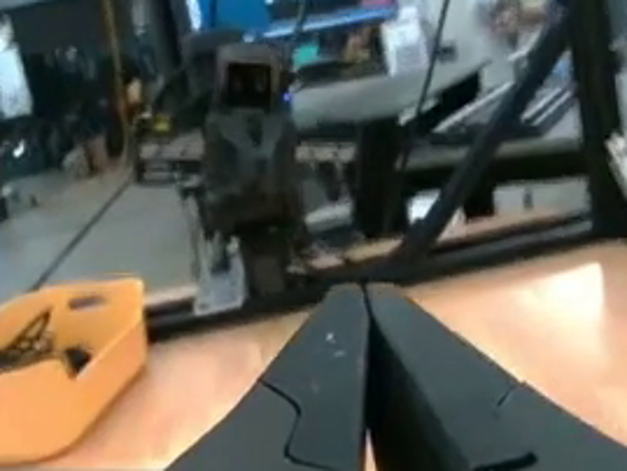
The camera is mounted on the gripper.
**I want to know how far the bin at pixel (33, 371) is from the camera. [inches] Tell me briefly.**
I'd estimate 21.2 inches.

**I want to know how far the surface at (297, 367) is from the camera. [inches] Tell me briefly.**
I'd estimate 3.1 inches.

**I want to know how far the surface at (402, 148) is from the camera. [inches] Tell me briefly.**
I'd estimate 42.3 inches.

